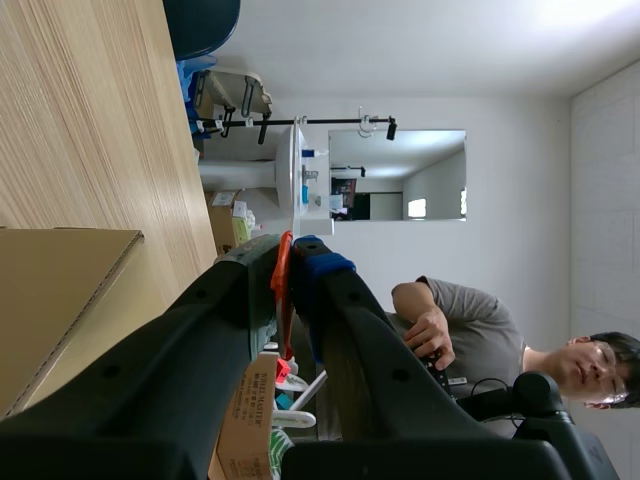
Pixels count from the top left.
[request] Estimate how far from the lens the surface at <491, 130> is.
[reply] 238.9cm
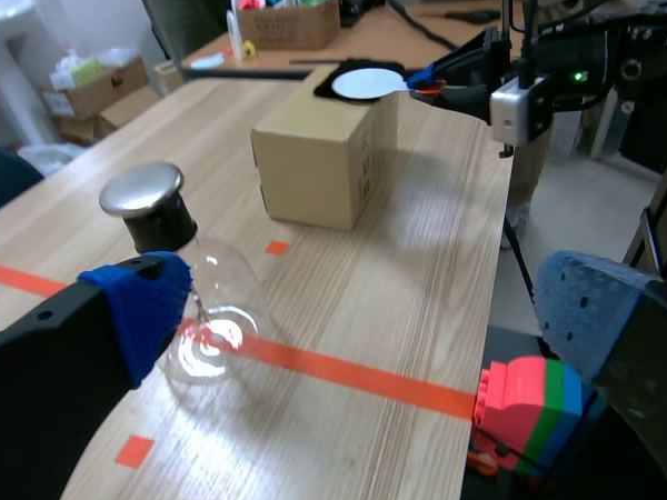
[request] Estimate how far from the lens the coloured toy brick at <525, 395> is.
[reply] 25.4cm
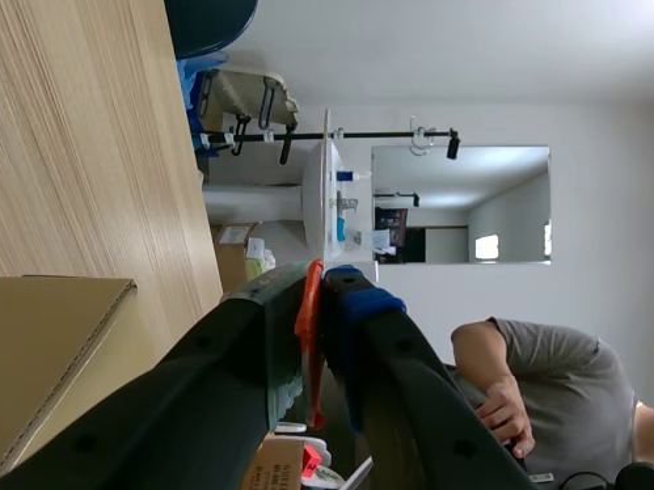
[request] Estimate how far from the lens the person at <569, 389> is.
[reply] 89.7cm
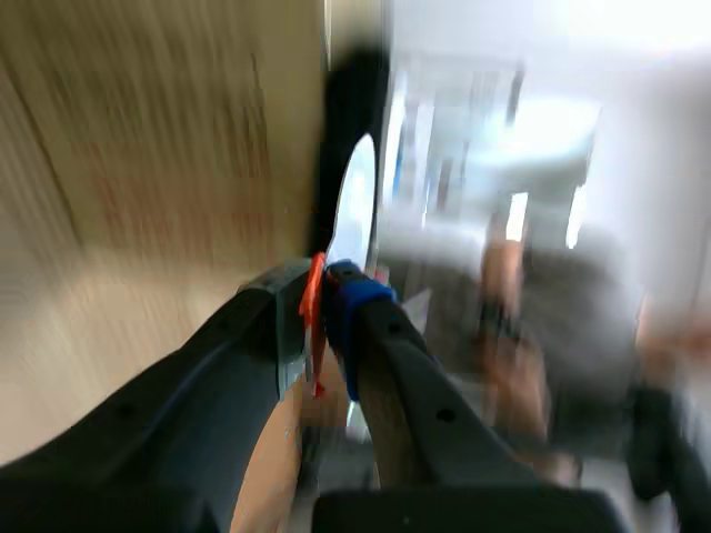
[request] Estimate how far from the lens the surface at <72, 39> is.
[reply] 12.6cm
